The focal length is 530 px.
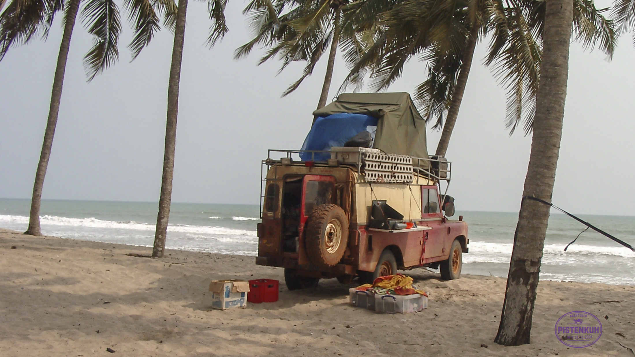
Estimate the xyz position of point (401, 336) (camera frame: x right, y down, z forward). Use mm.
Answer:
(1018, 1919, 6422)

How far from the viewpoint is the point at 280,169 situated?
27.8ft

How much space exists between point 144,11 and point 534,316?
42.3ft

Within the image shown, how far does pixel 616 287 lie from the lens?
10.5 meters

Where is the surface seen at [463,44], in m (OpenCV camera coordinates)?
(3.48, -3.19, 12.67)

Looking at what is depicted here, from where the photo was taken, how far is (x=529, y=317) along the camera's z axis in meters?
6.02

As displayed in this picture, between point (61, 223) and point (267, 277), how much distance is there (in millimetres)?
37930

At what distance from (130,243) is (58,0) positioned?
12.4m

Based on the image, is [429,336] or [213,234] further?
[213,234]

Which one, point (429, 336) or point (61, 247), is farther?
point (61, 247)

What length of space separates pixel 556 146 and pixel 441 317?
2968 millimetres

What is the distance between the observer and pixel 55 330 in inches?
235

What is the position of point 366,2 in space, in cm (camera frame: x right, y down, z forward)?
(115, -413, 1243)

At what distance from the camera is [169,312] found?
7.32 meters

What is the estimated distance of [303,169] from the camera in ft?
27.6

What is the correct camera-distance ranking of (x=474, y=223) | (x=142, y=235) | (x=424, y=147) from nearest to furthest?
(x=424, y=147) → (x=142, y=235) → (x=474, y=223)

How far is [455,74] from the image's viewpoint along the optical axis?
599 inches

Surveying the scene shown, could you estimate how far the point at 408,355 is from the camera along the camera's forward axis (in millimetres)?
5727

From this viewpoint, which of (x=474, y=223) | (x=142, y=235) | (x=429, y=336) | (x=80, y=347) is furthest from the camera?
(x=474, y=223)

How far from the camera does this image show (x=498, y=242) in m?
32.8

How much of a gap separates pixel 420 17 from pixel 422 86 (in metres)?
4.28

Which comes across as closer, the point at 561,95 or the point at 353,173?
the point at 561,95

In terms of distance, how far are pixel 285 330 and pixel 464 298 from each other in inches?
147
